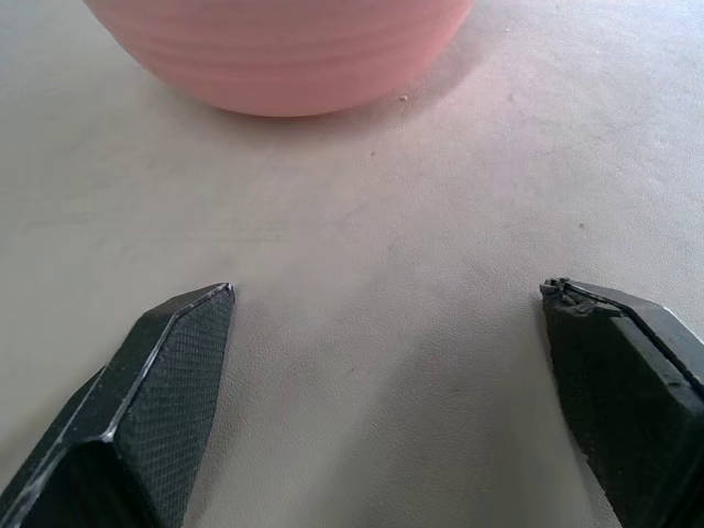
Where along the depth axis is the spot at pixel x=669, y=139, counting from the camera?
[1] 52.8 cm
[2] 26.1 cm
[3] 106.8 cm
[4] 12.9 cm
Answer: 4
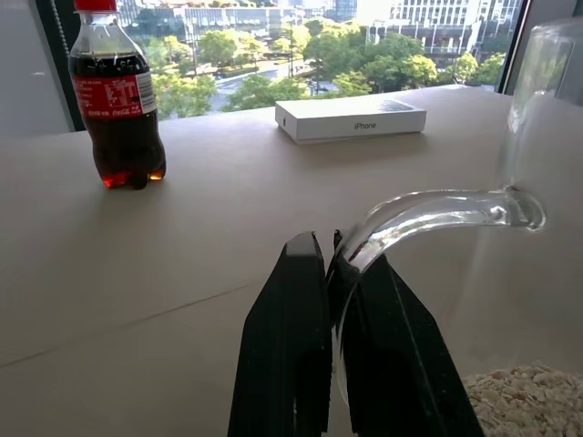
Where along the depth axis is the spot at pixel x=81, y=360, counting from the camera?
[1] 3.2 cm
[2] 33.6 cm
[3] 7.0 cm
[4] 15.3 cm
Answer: 4
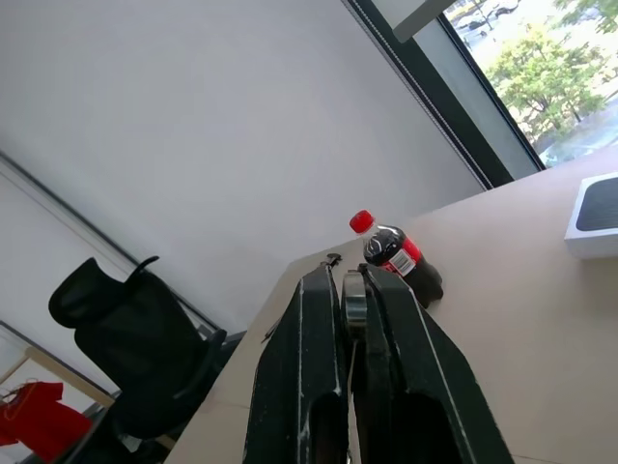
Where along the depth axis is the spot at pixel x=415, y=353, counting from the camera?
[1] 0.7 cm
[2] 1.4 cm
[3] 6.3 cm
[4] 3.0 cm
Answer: 3
